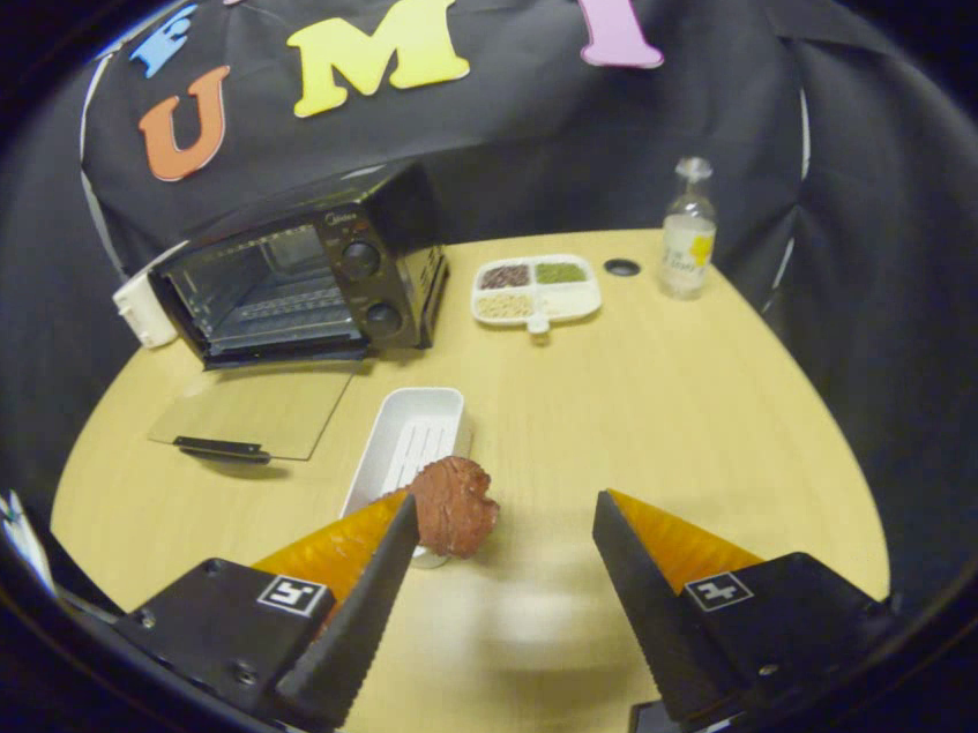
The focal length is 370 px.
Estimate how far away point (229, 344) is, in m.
0.409
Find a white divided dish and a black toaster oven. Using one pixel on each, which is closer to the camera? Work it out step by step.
White divided dish: at (536, 304), depth ≈ 43.4 cm
Black toaster oven: at (310, 281), depth ≈ 49.8 cm
Depths: 43.4 < 49.8
Closer to the camera: white divided dish
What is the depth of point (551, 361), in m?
0.377
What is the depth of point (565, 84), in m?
0.482
